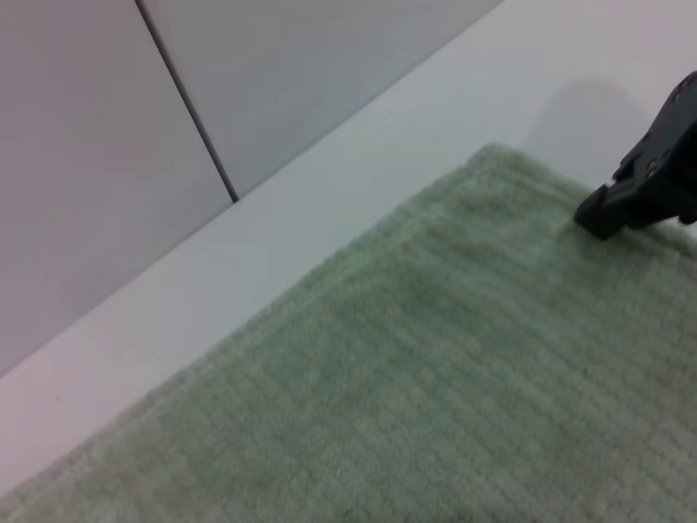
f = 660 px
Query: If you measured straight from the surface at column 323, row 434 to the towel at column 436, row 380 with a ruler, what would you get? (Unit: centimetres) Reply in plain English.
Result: Straight-line distance, the surface at column 323, row 434 to the towel at column 436, row 380: 5.6 centimetres.
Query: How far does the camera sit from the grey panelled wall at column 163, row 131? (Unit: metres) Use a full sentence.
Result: Measured from the camera, the grey panelled wall at column 163, row 131 is 0.367 metres away.
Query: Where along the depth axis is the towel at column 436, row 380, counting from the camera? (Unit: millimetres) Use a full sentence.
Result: The towel at column 436, row 380 has a depth from the camera of 300 millimetres.
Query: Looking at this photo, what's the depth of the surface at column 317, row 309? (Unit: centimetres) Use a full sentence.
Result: Along the camera's viewing axis, the surface at column 317, row 309 is 34.3 centimetres out.
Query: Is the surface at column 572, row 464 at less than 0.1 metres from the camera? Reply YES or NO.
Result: NO
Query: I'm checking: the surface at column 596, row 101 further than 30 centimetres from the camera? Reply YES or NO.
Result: YES
